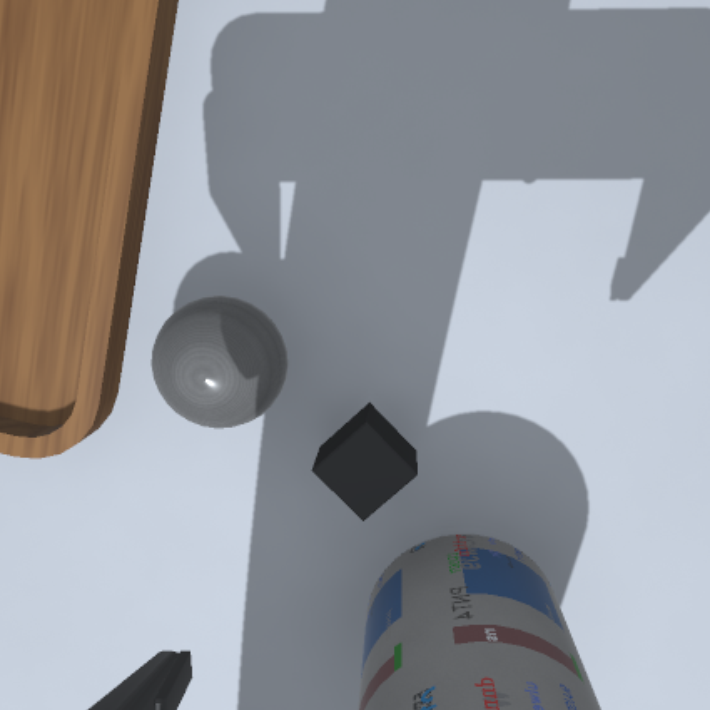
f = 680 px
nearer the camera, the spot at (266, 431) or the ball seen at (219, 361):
the ball seen at (219, 361)
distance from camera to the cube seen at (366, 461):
222 millimetres
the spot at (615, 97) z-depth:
218 millimetres
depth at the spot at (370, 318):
238 millimetres
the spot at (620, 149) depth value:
221 millimetres
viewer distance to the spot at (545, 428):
241 millimetres
